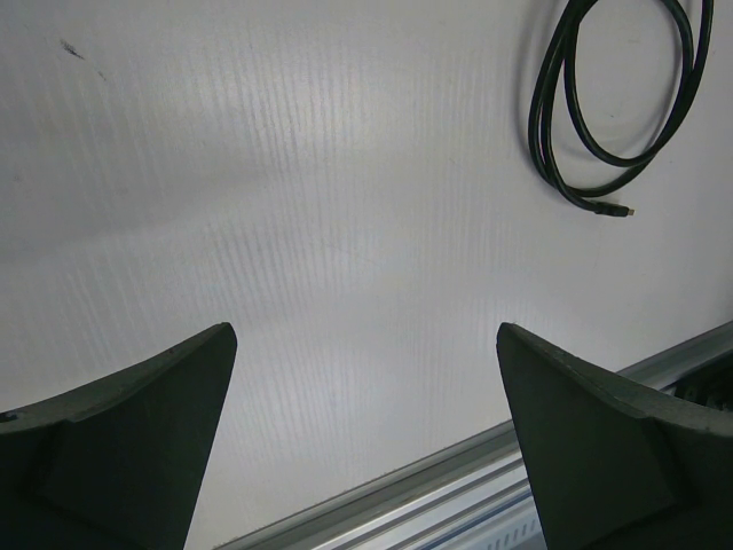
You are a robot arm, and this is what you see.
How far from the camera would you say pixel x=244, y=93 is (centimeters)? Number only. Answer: 18.5
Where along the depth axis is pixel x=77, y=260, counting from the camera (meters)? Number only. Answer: 0.181
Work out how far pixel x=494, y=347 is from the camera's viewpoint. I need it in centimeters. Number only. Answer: 31.5
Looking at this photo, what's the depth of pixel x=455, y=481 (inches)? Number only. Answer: 13.9
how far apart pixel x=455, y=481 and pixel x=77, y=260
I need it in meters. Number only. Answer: 0.303
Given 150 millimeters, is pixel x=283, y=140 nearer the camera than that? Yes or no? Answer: No.
